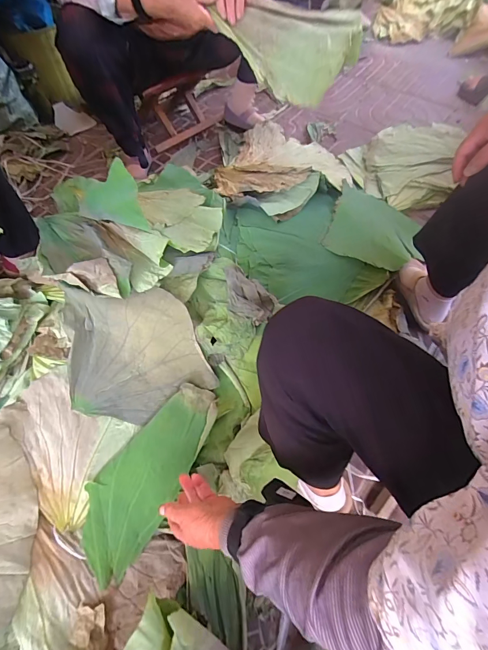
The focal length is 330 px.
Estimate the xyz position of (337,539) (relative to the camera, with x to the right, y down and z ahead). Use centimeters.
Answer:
(7.7, 17.8, 28.2)

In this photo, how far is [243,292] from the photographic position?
604mm

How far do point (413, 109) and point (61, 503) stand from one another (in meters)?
1.568

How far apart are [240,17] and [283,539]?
0.918 metres

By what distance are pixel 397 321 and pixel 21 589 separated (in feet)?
2.632

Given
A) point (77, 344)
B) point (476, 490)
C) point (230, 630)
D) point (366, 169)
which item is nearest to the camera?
point (476, 490)

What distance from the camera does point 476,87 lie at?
46.41 inches

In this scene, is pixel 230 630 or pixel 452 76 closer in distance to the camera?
pixel 230 630

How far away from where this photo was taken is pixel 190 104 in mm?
1215

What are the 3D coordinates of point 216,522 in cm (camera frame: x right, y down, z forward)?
(-3.3, 23.8, 41.1)

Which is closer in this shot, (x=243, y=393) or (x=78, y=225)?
(x=243, y=393)

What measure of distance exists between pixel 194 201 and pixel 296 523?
2.029 ft

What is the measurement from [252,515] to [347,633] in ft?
0.498

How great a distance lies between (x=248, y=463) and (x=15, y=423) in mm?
436

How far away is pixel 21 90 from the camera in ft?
3.748

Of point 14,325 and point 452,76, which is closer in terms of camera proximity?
point 14,325

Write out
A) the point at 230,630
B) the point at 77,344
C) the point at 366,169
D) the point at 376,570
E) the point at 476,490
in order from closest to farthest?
the point at 476,490 < the point at 376,570 < the point at 230,630 < the point at 77,344 < the point at 366,169

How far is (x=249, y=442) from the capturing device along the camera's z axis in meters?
0.598

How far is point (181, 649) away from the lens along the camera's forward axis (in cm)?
40.0

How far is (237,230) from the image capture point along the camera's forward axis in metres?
0.728

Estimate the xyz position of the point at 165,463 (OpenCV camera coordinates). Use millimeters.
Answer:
(-132, 234, 572)

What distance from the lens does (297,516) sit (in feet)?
1.100

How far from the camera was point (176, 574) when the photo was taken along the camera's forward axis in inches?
22.06
